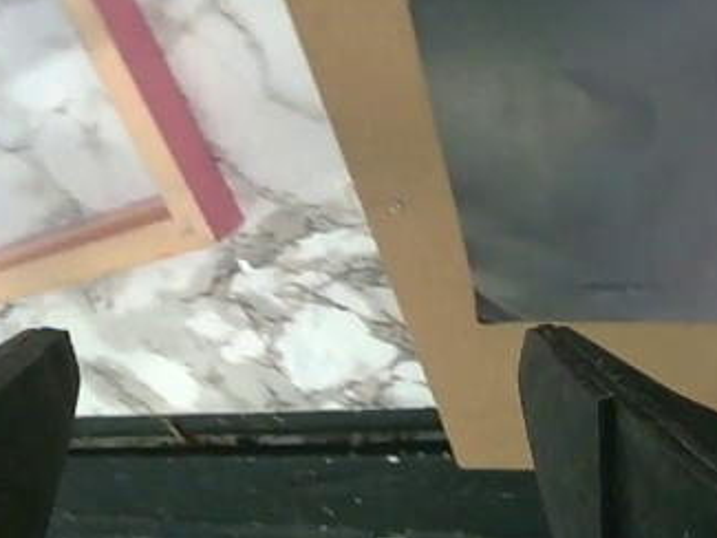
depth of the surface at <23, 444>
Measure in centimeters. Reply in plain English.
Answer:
12.0 centimeters from the camera.
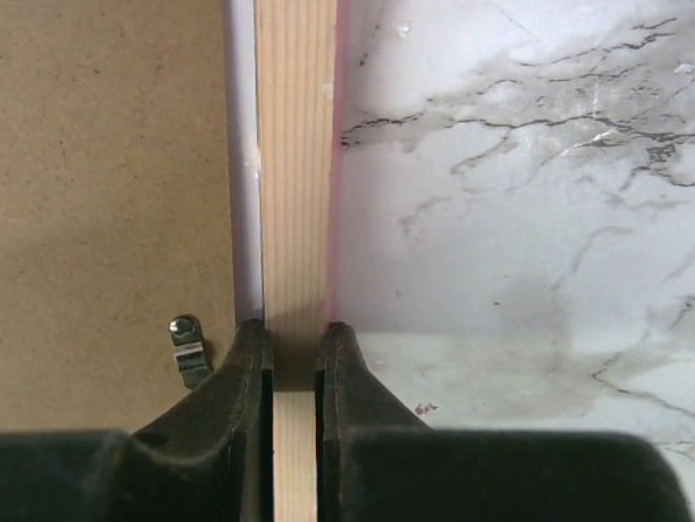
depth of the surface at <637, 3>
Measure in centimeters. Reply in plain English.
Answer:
10.9 centimeters from the camera.
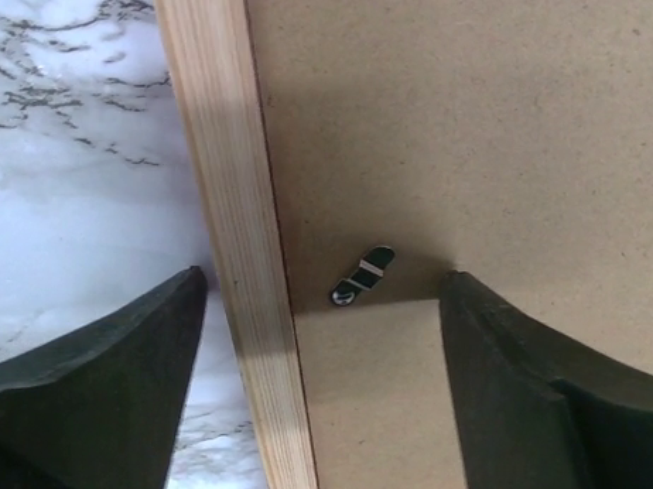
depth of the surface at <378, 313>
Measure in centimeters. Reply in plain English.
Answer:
15.5 centimeters from the camera.
